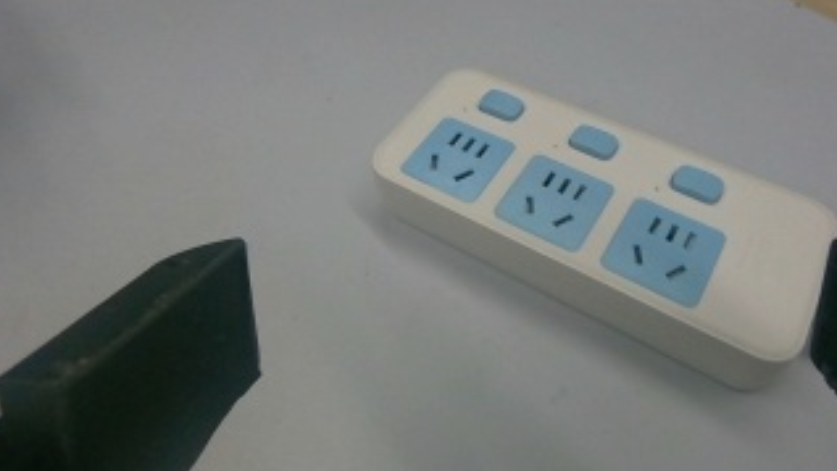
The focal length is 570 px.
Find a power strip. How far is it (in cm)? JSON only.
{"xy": [680, 248], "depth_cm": 19.6}
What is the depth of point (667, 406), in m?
0.194
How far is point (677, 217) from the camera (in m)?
0.203
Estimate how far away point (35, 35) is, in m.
0.327
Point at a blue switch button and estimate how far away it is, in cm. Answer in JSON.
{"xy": [696, 182], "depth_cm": 20.9}
